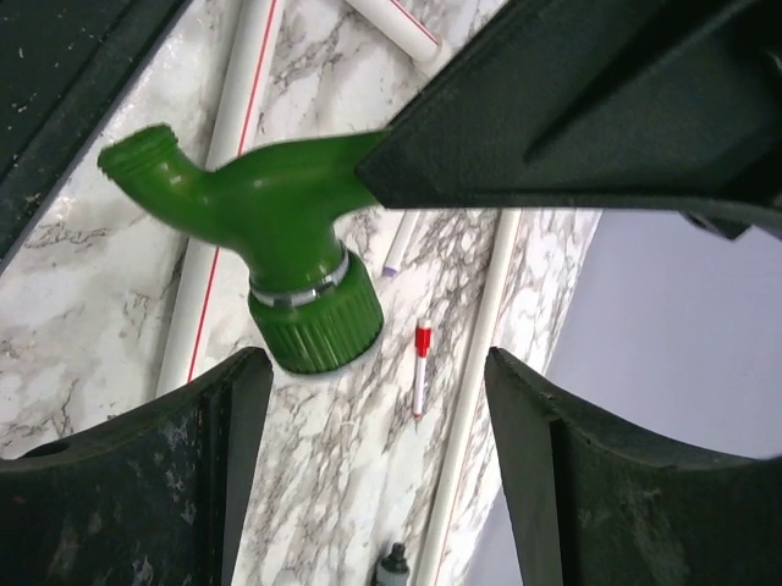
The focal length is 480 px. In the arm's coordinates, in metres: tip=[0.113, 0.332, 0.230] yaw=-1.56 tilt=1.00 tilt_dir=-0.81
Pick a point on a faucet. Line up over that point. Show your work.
Faucet: at (263, 226)
Spot straight below the gripper: (118, 273)
Error right in the image ~ -0.033 m, ignoring height (the point only appears right of the landing spot because of the viewpoint)
Error up in the image ~ 0.044 m
Image right, in the arm's axes = (cos(yaw), sin(yaw)) = (cos(-1.56), sin(-1.56)) = (0.011, -1.000)
Image up, in the arm's axes = (-sin(yaw), cos(yaw)) = (1.000, 0.011)
Move = error right * image right + error up * image up = -0.033 * (0.011, -1.000) + 0.044 * (1.000, 0.011) = (0.044, 0.033) m
New position = tip + move = (0.113, 0.332) + (0.044, 0.033) = (0.157, 0.365) m
Distance to move = sqrt(0.044**2 + 0.033**2) = 0.055 m
Lined up to begin with (within 0.02 m)? 0.055 >= 0.02, so no
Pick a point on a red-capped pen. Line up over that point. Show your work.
Red-capped pen: at (419, 364)
Spot straight below the gripper: (118, 273)
Error right in the image ~ 0.284 m
Error up in the image ~ -0.150 m
Image right, in the arm's axes = (cos(yaw), sin(yaw)) = (cos(-1.56), sin(-1.56)) = (0.011, -1.000)
Image up, in the arm's axes = (-sin(yaw), cos(yaw)) = (1.000, 0.011)
Move = error right * image right + error up * image up = 0.284 * (0.011, -1.000) + (-0.150) * (1.000, 0.011) = (-0.147, -0.286) m
New position = tip + move = (0.113, 0.332) + (-0.147, -0.286) = (-0.034, 0.046) m
Distance to move = sqrt((-0.147)**2 + (-0.286)**2) = 0.322 m
Lined up to begin with (within 0.02 m)? 0.322 >= 0.02, so no
